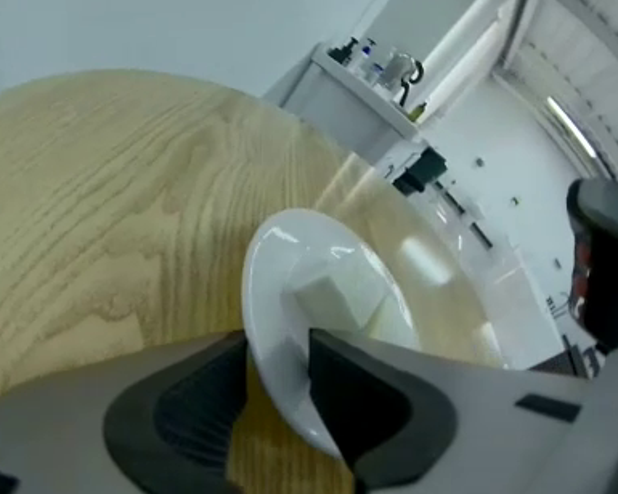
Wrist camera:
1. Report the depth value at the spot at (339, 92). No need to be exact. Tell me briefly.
Along the camera's viewing axis, the spot at (339, 92) is 0.8m out.
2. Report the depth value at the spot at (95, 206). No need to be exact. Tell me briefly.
Along the camera's viewing axis, the spot at (95, 206) is 0.1m out.
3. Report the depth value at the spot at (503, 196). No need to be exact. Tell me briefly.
Along the camera's viewing axis, the spot at (503, 196) is 3.9m out.
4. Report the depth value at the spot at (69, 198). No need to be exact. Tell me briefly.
Along the camera's viewing axis, the spot at (69, 198) is 0.1m out.
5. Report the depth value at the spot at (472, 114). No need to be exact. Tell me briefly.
Along the camera's viewing axis, the spot at (472, 114) is 3.6m out.
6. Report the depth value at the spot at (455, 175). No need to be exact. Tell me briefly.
Along the camera's viewing axis, the spot at (455, 175) is 4.2m out.
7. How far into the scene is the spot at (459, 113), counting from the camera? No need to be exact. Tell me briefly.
Looking through the camera, the spot at (459, 113) is about 3.6m away.
